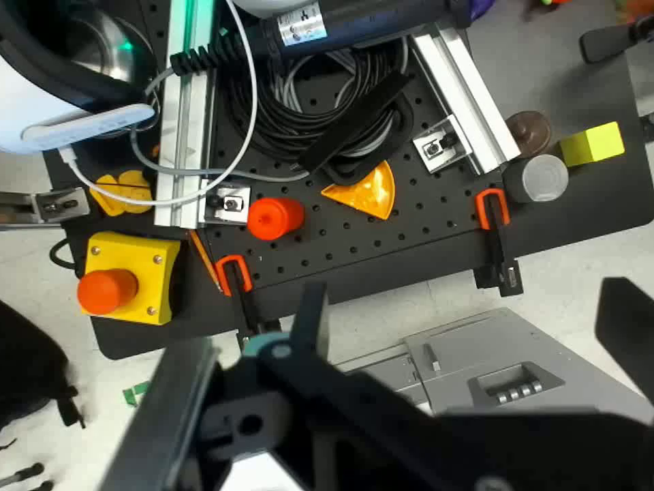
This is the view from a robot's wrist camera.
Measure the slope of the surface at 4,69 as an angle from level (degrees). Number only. 25
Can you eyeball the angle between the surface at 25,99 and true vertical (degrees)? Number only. 42
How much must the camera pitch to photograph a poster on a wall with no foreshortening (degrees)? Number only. 84
